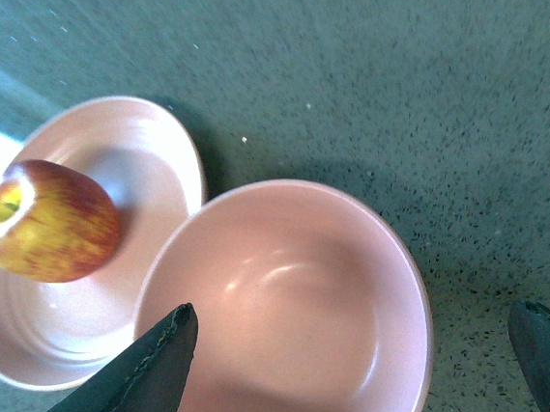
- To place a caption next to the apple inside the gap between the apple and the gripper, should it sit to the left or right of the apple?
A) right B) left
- A) right
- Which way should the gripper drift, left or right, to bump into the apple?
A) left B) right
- A) left
